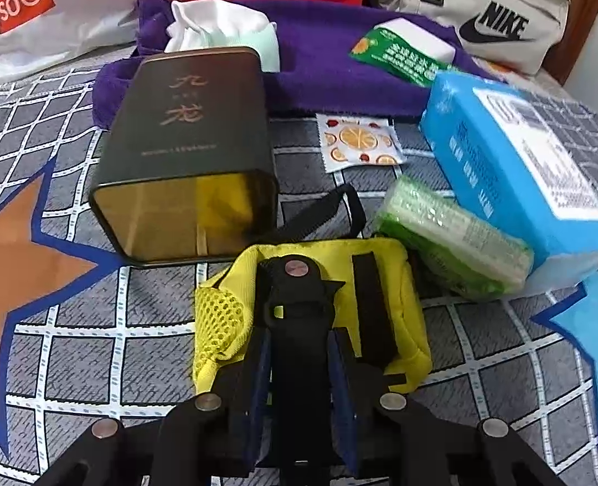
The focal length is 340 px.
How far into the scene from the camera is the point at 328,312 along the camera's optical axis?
13.1 cm

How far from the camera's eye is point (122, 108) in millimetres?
147

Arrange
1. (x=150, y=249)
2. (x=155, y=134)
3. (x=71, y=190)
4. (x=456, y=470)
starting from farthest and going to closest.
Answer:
(x=71, y=190)
(x=150, y=249)
(x=155, y=134)
(x=456, y=470)

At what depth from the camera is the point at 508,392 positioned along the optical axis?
0.141 meters

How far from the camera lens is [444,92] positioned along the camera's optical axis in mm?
206

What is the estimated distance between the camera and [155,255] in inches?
6.39

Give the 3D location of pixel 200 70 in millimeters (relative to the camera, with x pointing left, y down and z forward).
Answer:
(54, -96, 166)

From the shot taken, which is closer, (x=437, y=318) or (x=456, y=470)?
(x=456, y=470)

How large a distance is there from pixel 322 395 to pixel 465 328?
93 millimetres

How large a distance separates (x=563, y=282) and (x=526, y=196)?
0.075m

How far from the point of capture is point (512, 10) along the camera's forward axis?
32.5 centimetres

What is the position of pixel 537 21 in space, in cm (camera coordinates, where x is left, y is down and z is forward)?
(-35.9, -33.6, 33.4)

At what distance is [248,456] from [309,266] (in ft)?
0.292

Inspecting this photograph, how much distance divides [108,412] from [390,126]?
0.863 ft

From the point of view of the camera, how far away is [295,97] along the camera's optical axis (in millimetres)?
228

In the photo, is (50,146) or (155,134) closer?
(155,134)

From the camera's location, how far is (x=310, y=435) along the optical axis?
0.108 metres

